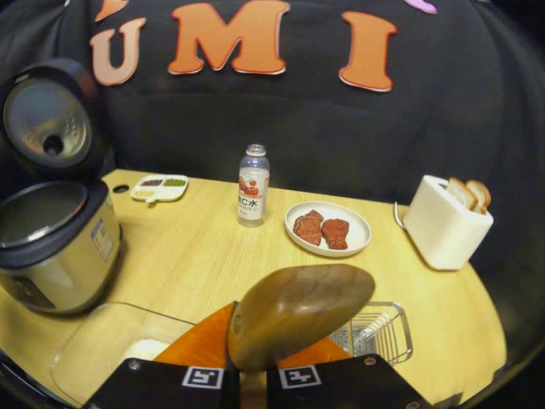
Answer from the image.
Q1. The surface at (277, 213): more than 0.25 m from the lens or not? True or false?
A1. true

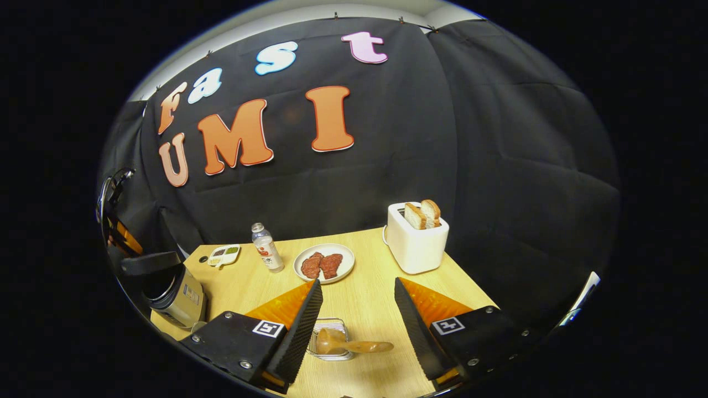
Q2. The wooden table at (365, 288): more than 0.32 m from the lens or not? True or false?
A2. true

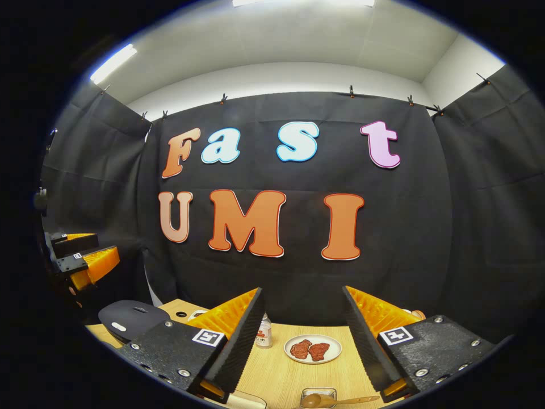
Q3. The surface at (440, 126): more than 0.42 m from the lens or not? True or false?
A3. true

